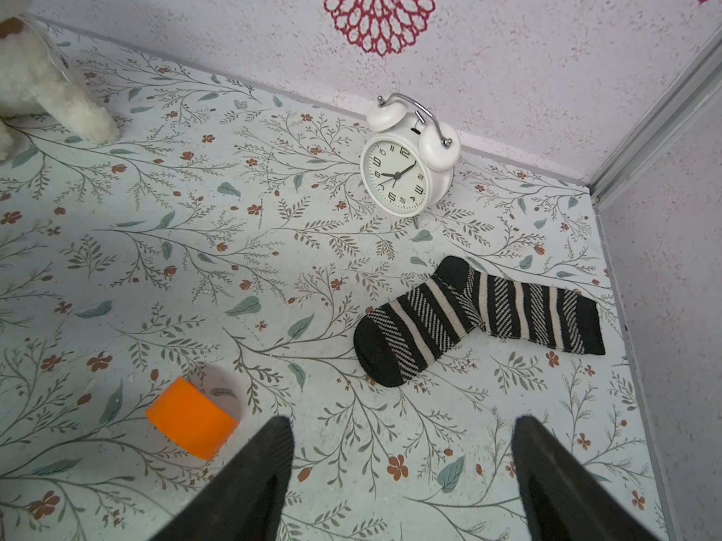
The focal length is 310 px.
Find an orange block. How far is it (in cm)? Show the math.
Position in the image: (191, 424)
Edges: (161, 395), (222, 445)
Span in the image = √((222 - 161)² + (445 - 395)²) = 79 px
Physical span ≈ 6.1 cm
Depth = focal length × physical span / span in the image = 310 × 6.1 / 79 = 23.9 cm
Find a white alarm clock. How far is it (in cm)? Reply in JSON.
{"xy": [406, 170], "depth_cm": 37.2}
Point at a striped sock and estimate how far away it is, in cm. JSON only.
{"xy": [480, 313], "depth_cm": 36.9}
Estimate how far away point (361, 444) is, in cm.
28.0
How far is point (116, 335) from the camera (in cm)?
28.7
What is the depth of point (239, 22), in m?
0.50
